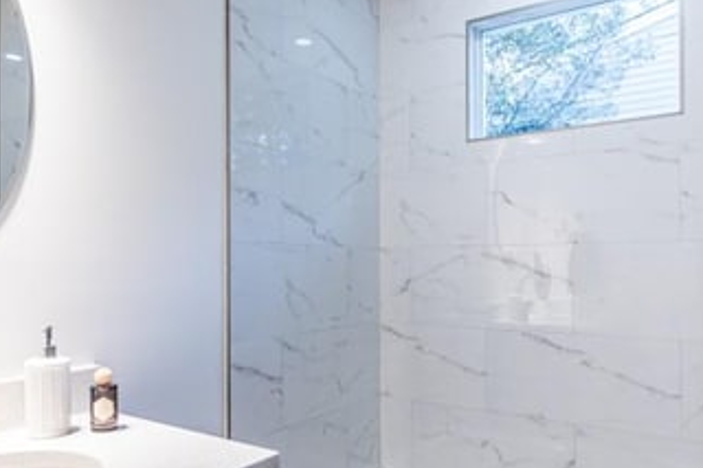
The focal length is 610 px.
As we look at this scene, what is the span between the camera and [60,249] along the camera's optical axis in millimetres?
1461

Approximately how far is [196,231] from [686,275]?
1.62 metres

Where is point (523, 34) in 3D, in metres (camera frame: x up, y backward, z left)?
(0.80, -2.57, -0.69)

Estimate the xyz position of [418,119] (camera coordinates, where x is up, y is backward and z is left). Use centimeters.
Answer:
(49, -270, -28)

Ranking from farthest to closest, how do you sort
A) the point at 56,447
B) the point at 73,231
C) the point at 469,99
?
the point at 469,99
the point at 73,231
the point at 56,447

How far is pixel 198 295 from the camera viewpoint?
1.84 metres

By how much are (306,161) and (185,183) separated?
1.98 feet

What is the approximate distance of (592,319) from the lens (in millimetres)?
2255

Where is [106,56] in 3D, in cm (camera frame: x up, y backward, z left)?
(46, -161, 65)

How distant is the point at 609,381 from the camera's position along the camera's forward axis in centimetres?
221

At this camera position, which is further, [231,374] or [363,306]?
[363,306]

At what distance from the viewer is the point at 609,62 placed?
234cm

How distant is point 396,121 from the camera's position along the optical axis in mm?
2755

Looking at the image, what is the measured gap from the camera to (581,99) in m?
2.39

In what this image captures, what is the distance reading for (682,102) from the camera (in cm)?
215

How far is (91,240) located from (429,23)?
1771mm

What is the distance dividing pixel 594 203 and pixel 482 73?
29.6 inches

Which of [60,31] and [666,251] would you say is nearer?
[60,31]

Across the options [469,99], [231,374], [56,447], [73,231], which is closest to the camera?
[56,447]

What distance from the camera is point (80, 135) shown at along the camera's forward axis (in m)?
1.53

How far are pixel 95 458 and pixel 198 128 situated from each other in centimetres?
107

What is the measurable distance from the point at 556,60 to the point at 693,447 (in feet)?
4.88

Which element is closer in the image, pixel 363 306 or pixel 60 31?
pixel 60 31
